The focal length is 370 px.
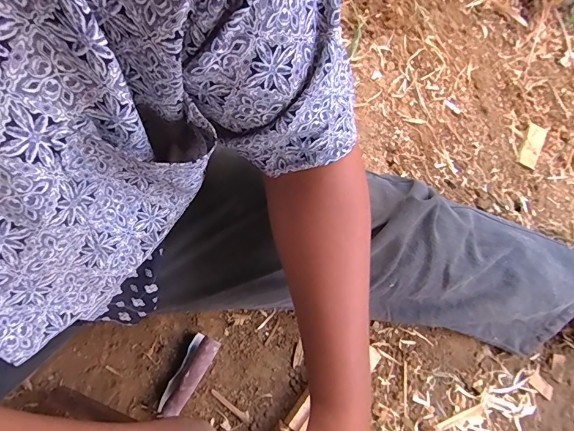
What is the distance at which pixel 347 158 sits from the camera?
28.8cm

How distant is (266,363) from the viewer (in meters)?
0.50

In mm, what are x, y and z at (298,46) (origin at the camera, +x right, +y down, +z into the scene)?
(7, -97, 216)

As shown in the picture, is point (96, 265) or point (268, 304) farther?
point (268, 304)

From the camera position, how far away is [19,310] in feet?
0.86

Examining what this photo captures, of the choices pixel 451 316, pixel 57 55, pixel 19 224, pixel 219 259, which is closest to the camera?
pixel 57 55

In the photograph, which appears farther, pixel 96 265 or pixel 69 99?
pixel 96 265

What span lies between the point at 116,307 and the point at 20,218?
0.17 metres

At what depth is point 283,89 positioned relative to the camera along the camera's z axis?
0.745 feet

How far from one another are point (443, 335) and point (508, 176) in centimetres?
34.8

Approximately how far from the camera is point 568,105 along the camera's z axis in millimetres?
786

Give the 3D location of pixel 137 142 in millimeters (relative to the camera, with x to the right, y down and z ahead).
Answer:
(-91, -44, 230)

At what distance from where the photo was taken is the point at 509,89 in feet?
2.50

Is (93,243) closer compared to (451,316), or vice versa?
(93,243)

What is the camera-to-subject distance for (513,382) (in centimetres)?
59.2

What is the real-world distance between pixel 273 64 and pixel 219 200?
0.624ft

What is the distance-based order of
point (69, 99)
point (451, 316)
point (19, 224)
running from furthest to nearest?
point (451, 316) → point (19, 224) → point (69, 99)

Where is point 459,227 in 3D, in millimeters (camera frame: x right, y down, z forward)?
(204, 14, 443)

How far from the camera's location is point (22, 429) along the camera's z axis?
0.928 feet

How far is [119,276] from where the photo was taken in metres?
0.31

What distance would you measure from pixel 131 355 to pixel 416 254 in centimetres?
38.0

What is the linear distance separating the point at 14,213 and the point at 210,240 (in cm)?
18.5

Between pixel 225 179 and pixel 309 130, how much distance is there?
0.14m
